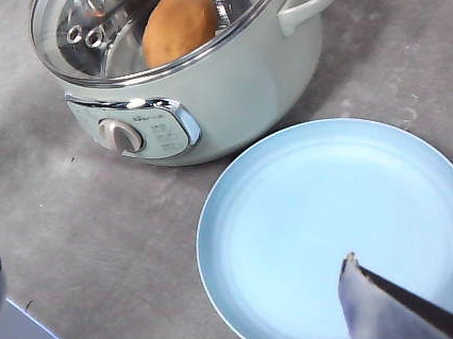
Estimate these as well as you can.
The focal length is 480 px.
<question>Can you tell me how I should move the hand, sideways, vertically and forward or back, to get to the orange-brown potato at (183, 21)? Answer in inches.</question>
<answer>right by 0.3, up by 1.9, forward by 12.5</answer>
